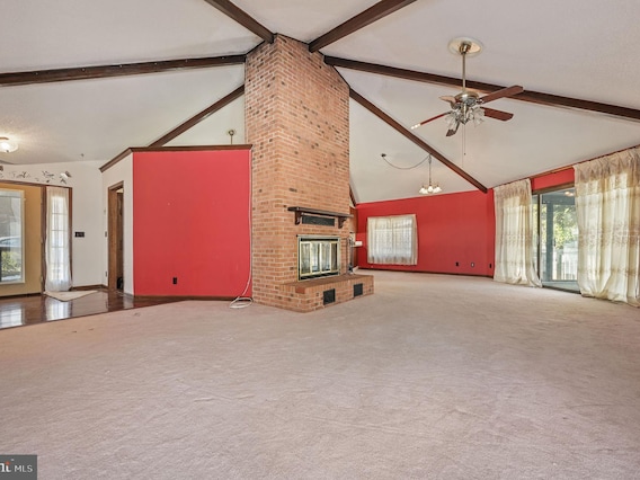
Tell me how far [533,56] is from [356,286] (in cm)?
353

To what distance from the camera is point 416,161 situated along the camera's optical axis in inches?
308

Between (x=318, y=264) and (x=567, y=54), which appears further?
(x=318, y=264)

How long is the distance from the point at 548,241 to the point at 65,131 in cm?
889

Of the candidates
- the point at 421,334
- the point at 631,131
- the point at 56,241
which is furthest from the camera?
the point at 56,241

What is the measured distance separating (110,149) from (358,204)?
24.5 ft

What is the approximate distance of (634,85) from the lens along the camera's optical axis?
346 cm

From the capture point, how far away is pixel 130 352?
100 inches

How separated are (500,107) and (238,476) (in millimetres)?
5416

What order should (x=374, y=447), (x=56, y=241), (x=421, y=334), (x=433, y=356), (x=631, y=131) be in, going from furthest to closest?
(x=56, y=241), (x=631, y=131), (x=421, y=334), (x=433, y=356), (x=374, y=447)

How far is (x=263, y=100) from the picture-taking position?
15.0 feet

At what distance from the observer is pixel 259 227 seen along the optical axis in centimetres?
458

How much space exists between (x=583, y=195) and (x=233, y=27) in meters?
5.94

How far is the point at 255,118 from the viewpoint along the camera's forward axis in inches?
185

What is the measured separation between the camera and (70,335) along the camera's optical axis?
3008 mm

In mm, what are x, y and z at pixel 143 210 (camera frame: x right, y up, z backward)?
(-2756, 467, -5078)

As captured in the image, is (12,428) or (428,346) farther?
(428,346)

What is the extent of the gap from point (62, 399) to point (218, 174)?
3614 millimetres

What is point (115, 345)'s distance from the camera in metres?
2.71

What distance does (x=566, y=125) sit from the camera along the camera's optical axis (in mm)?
4785

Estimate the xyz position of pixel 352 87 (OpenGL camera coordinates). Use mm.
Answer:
(553, 2634, -5605)

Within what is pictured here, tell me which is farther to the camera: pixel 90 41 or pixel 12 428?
pixel 90 41

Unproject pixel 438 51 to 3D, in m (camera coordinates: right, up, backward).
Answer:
(1.37, 2.18, -3.75)
